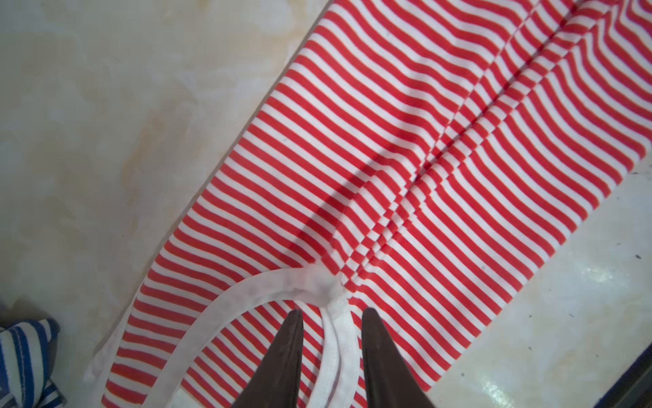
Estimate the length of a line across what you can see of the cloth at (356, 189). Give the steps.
Real size ~ 19.7 cm
Edge pixels: (254, 119), (512, 297)
Size in pixels = sqrt((512 - 254)**2 + (297 - 119)**2) = 313 px
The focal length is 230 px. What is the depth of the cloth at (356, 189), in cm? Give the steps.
Distance from the camera = focal length * real size / size in pixels = 230 * 19.7 / 313 = 14.5 cm
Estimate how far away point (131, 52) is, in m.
0.145
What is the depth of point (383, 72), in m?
0.136
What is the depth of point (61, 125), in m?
0.150
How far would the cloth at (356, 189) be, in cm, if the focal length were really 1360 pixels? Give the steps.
Distance from the camera = focal length * real size / size in pixels = 1360 * 19.7 / 313 = 85.6 cm
